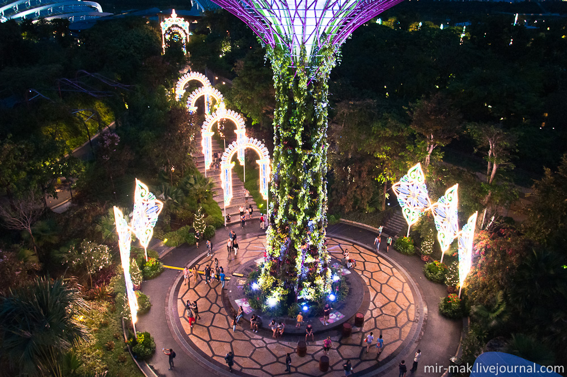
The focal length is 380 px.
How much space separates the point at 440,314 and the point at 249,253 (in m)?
11.5

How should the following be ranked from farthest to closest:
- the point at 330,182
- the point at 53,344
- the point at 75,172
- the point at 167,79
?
the point at 167,79 > the point at 330,182 > the point at 75,172 > the point at 53,344

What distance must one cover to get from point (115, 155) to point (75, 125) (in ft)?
14.8

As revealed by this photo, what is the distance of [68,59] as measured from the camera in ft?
105

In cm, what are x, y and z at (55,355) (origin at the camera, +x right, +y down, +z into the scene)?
(-768, 561, 1292)

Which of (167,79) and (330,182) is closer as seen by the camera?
(330,182)

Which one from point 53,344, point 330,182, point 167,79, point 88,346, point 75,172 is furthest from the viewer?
point 167,79

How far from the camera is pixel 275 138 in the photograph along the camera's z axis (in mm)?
17312

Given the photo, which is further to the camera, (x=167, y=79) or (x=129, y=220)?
(x=167, y=79)

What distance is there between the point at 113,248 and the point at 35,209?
14.5 feet

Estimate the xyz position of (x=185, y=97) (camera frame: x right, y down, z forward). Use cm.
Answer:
(-887, -820, 3472)

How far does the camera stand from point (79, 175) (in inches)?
888

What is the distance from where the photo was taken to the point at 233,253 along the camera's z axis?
24281 millimetres

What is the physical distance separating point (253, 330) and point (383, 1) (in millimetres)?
15245

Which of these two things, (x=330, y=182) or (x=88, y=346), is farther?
(x=330, y=182)

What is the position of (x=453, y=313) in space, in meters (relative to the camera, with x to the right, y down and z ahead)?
(8.51, 6.25, 19.14)

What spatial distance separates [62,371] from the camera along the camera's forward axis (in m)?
13.4

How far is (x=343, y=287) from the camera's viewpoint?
20469 mm

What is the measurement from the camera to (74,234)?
21.0m

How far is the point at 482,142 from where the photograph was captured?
22.7 metres

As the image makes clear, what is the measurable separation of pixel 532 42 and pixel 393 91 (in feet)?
42.0

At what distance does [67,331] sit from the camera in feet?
42.1

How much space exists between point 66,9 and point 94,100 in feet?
133
